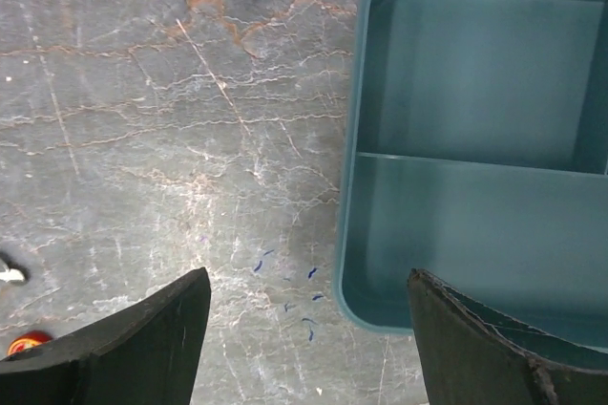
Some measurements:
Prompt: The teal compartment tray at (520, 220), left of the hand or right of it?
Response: Right.

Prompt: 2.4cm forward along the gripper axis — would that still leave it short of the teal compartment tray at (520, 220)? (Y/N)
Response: Y.

